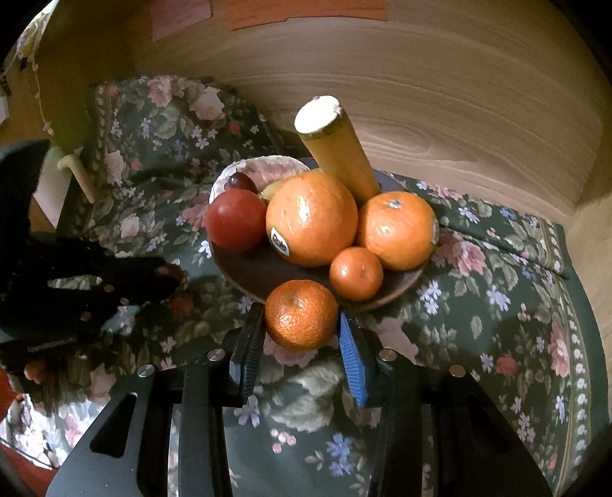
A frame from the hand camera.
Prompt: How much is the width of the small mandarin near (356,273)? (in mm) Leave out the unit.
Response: 34

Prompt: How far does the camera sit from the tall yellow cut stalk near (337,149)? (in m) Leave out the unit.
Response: 0.138

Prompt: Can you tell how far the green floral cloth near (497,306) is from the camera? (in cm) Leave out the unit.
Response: 14.3

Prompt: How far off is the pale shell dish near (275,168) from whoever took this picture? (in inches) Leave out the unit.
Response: 8.9

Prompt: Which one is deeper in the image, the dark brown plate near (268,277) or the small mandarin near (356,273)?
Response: dark brown plate

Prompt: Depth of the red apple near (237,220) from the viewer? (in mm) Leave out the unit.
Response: 157

